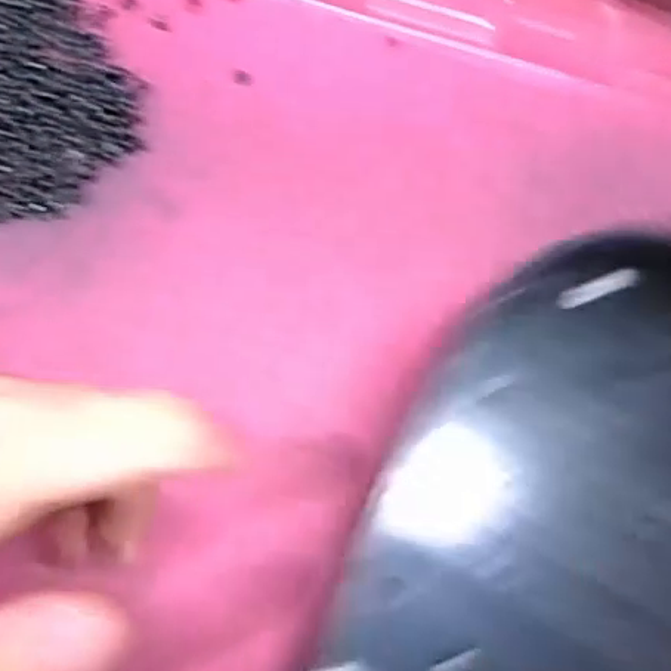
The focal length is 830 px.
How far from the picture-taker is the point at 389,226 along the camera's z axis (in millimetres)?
302

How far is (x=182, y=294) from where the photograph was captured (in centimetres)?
27.9

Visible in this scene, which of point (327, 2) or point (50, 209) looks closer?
point (50, 209)

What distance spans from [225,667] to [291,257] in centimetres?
12.6

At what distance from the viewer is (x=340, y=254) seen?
0.30 meters

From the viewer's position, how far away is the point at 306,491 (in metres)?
0.27

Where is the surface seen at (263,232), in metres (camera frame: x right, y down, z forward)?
(-0.025, -0.037, 0.292)

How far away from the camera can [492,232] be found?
12.19 inches

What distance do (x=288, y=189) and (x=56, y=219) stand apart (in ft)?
0.27

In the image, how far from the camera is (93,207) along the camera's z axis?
0.28 meters

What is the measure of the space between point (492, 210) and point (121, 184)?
135 millimetres

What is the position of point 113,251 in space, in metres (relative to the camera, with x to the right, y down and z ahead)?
(-0.075, -0.028, 0.276)

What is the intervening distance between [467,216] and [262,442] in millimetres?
110

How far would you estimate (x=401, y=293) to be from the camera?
0.975 feet

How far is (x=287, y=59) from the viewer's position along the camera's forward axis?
30.3 cm

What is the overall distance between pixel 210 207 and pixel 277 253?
0.093 feet

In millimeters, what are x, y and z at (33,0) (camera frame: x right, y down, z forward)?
(-111, -122, 281)

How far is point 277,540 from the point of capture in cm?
27.0
